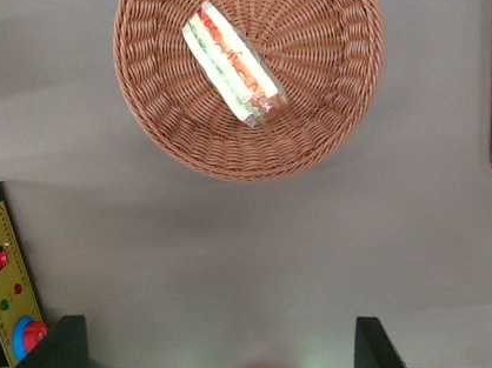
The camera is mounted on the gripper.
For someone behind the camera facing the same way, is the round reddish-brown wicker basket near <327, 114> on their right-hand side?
yes
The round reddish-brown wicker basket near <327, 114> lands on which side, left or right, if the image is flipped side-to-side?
left
